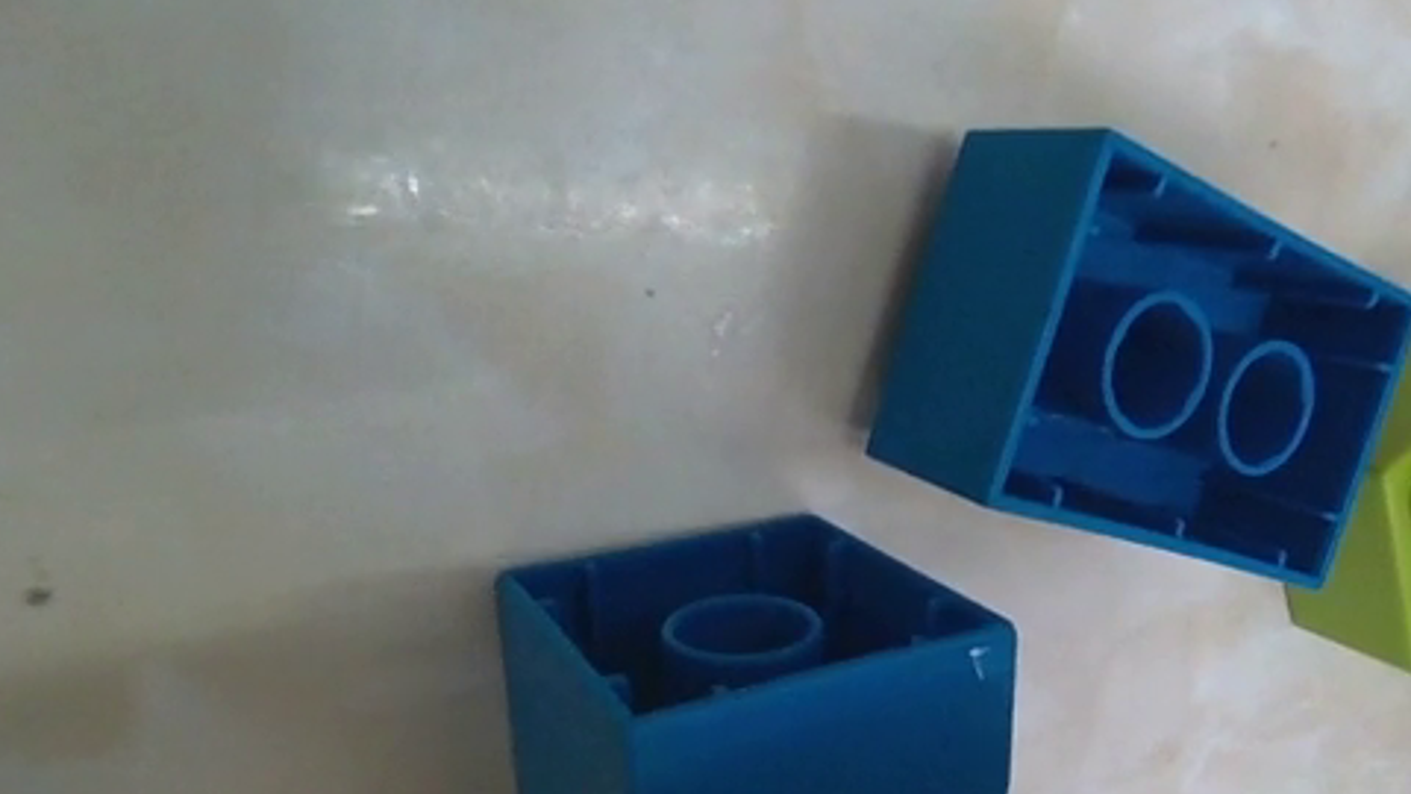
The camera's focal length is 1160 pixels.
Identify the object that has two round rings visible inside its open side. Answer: It is a blue plastic toy building brick with its hollow underside showing.
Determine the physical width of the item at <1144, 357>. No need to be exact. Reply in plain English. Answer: Best guess: 3 cm.
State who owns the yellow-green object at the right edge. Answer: I can't tell from the photo who owns the yellow-green object.
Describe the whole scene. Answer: Two blue plastic toy bricks lie on a pale, glossy, marbled surface with their hollow sides visible. Part of a yellow-green object shows at the right edge, and light reflects off the surface in the upper left area.
